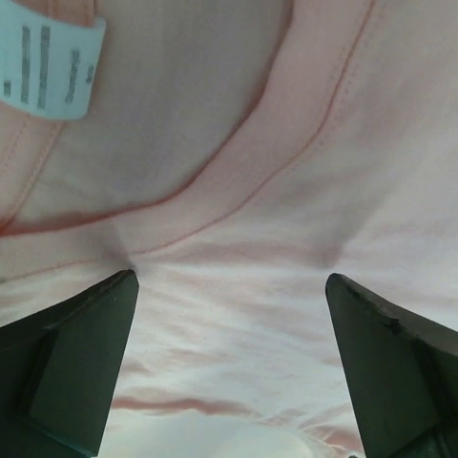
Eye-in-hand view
> With fingertips that can travel 0.066 m in a straight line, would the gripper manage to reach the white label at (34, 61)? Write 1 for yes and 0 for no.
0
> Considering only the image's vertical axis, to reach the salmon-pink soft cloth t-shirt at (380, 164), which way does the white label need to move?
down
> which way to slide the salmon-pink soft cloth t-shirt at (380, 164) so it lines up with the gripper, left or right in the photo?
left
